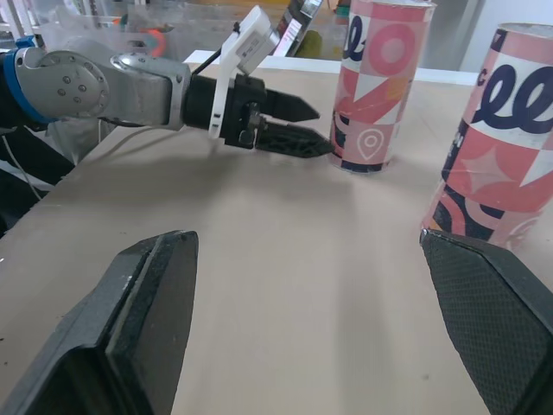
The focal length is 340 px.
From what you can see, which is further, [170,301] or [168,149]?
[168,149]

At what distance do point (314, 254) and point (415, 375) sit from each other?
9.7 cm

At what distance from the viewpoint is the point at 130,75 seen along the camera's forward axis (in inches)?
10.96

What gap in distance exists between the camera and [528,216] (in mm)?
206

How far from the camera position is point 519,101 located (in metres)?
0.177

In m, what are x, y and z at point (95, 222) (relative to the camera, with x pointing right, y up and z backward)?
(-0.137, -0.010, -0.252)

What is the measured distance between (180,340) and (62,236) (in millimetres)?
204

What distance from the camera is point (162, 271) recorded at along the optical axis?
7.0 centimetres

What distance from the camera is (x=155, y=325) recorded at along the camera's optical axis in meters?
0.065

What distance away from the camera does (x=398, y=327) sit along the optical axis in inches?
7.78

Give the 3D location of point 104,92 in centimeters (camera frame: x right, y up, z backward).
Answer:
(-14.3, 9.7, -27.8)

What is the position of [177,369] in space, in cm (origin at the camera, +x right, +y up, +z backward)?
(-2.3, -3.7, -7.8)

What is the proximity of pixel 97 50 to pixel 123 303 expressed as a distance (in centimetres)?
28.9

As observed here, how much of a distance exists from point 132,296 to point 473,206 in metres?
0.216

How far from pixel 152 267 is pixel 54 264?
19.1 cm

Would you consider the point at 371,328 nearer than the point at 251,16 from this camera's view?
Yes

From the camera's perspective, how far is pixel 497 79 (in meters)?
0.184

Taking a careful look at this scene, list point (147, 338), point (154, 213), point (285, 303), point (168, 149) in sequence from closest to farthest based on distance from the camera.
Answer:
point (147, 338)
point (285, 303)
point (154, 213)
point (168, 149)

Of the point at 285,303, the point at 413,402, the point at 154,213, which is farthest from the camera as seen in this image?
the point at 154,213

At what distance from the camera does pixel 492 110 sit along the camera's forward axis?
0.190 metres

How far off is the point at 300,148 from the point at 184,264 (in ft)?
0.848

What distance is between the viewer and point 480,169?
0.667 feet

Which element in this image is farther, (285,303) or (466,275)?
(285,303)
